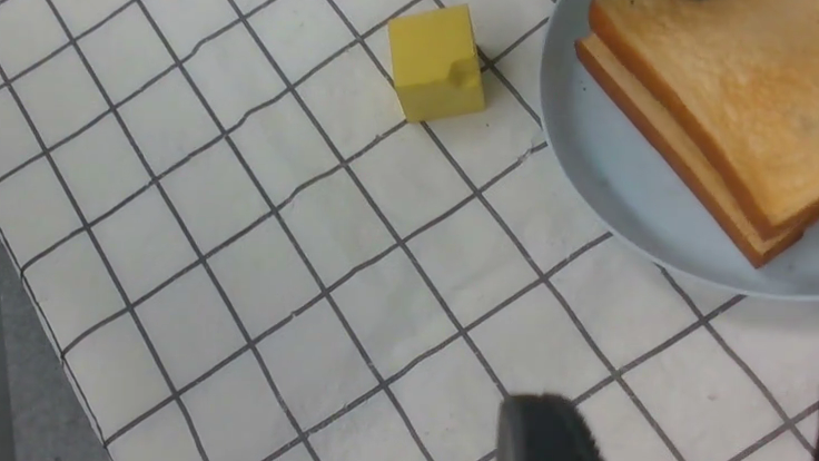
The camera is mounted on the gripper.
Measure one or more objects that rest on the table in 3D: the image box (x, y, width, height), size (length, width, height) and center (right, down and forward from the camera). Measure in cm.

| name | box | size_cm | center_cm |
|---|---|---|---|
| yellow cube | [388, 6, 97, 116] | [3.8, 3.5, 3.4] | [1.2, -7.1, 44.8] |

